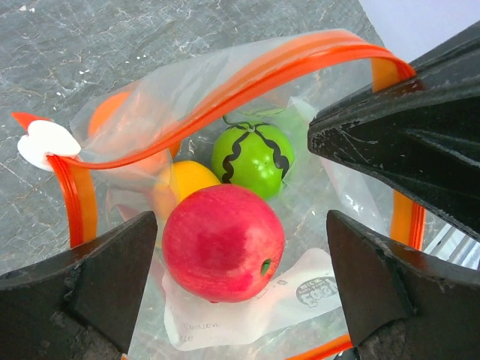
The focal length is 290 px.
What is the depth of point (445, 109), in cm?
6.9
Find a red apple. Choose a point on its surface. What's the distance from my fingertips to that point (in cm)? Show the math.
Where the fingertips would meet: at (239, 217), depth ~ 14.9 cm
Red apple: at (223, 239), depth ~ 16.9 cm
Ahead = object depth - fingertip depth = 16.9 - 14.9 = 2.0 cm
Right of the fingertips ~ -1.0 cm
Down from the fingertips ~ 1.5 cm
Total distance = sqrt(ahead**2 + right**2 + down**2) = sqrt(2.0**2 + (-1.0)**2 + 1.5**2) = 2.7 cm
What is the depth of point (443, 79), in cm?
7.0
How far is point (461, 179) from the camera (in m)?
0.085
